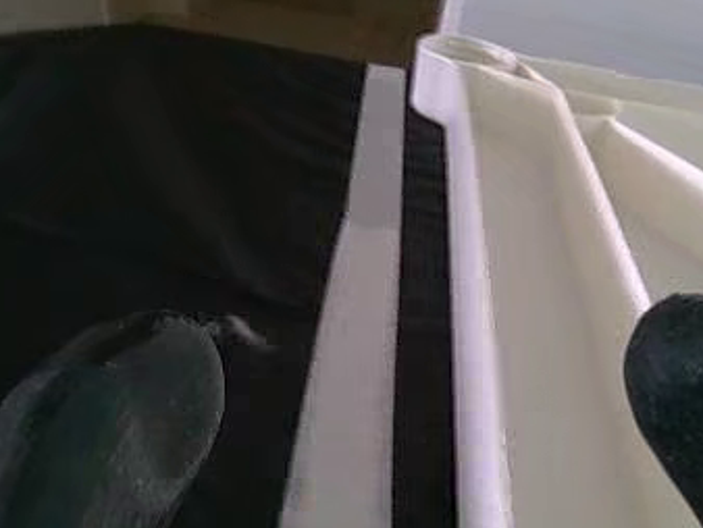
> What is the true 3D distance from point (491, 269) to the pale strip at (340, 499)? Use mm. No need to be exact. Spell it out.
One hundred nine millimetres
> How long would a straight line from point (350, 325) to point (50, 109) be? Use mm. No need to be exact. Spell it out.
One hundred eighty-seven millimetres
> How far is point (50, 109) beyond the pale strip at (340, 499) as seen from the camera? Use mm. No need to be exact. Spell it out.
One hundred seventy-three millimetres
> Does point (685, 204) lie farther from the camera than point (485, 269)?
Yes
> Estimate how far point (685, 204) lies from point (625, 28) in the physical scene. Use mm. No need to be exact. Spell it out.
Two hundred thirty-two millimetres
